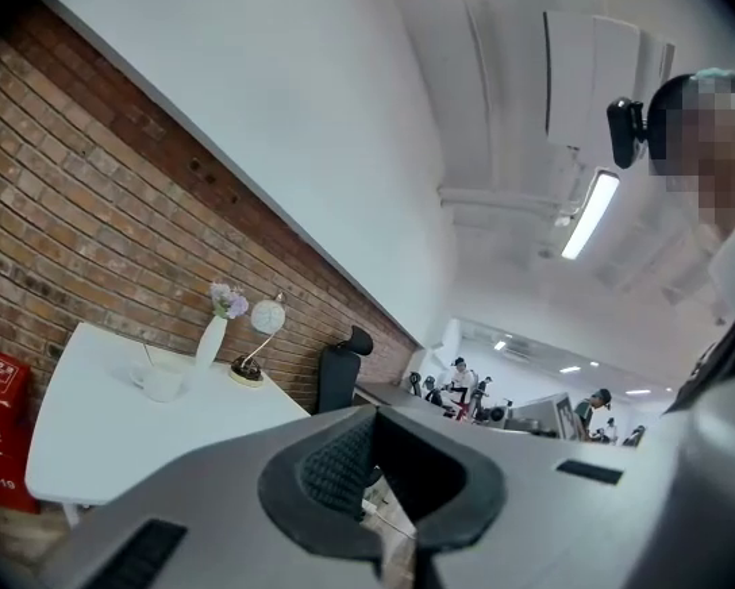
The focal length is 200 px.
Prompt: Estimate the distance from the camera to point (439,320). In cm, please. Just the number.
Response: 325

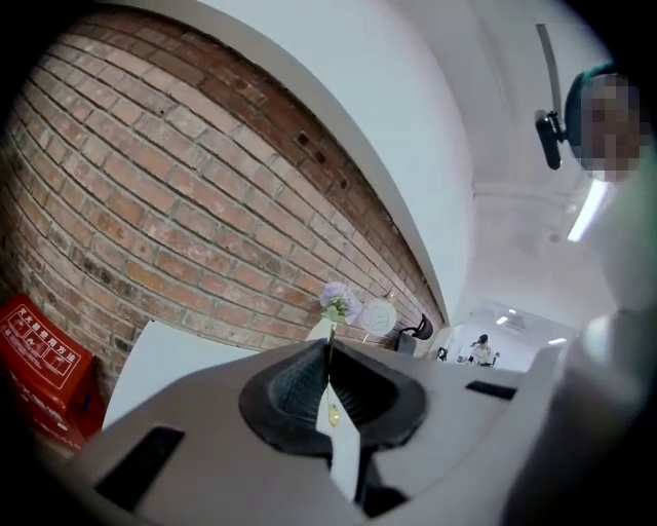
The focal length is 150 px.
Prompt: Estimate the distance from the camera to point (447,154). In cm, please. Just the number.
Response: 69

